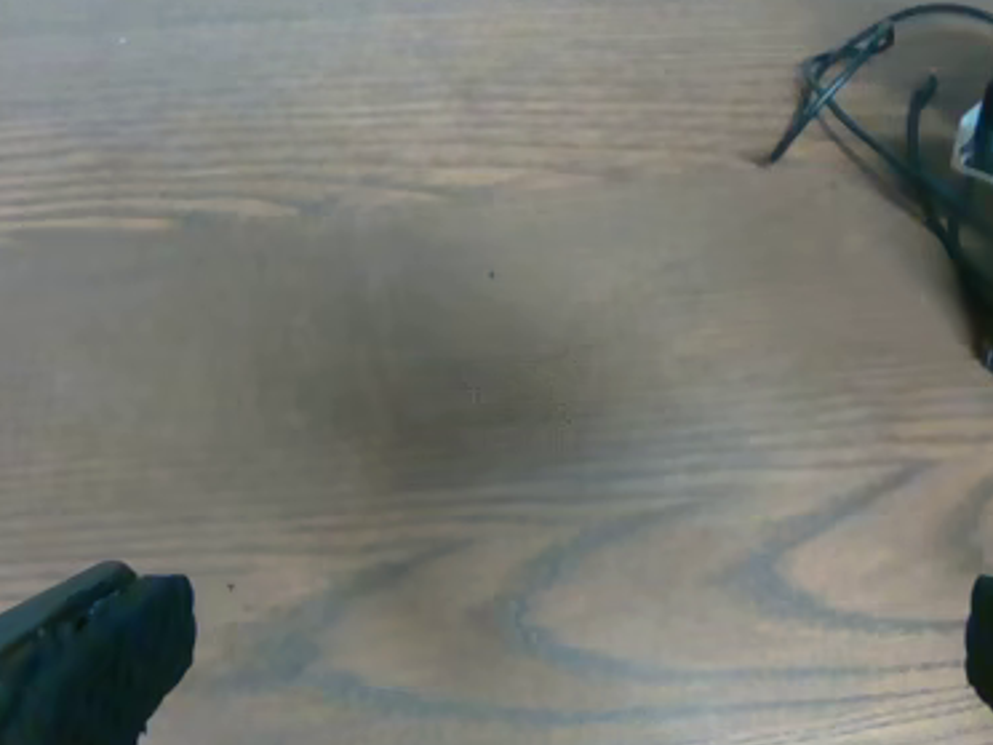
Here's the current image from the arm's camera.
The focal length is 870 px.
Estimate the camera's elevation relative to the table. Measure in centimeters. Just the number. 37.9
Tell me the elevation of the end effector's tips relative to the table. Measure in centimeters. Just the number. 28.0
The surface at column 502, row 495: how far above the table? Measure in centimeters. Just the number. 0.0
